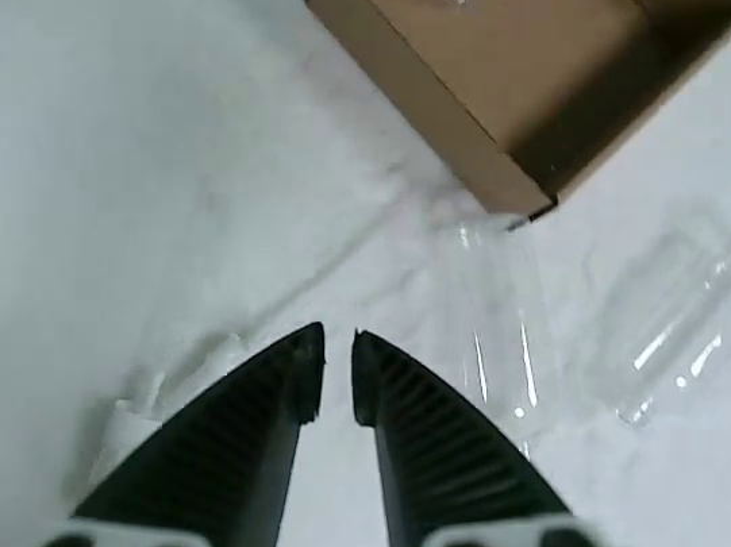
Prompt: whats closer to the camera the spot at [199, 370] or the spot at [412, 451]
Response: spot at [412, 451]

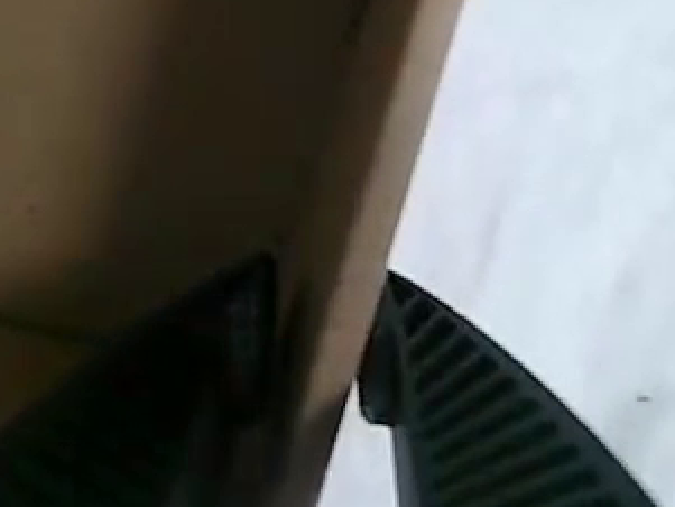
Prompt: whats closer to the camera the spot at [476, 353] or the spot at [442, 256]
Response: spot at [476, 353]

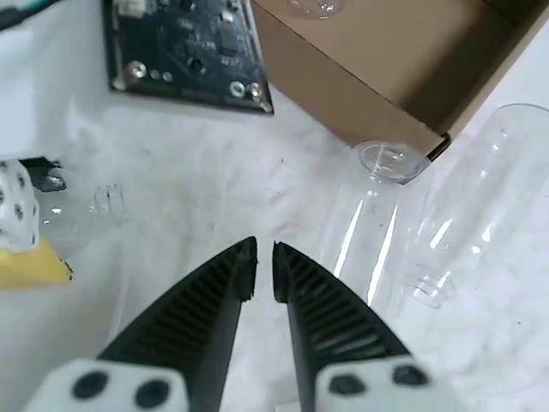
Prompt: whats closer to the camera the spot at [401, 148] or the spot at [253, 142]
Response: spot at [401, 148]

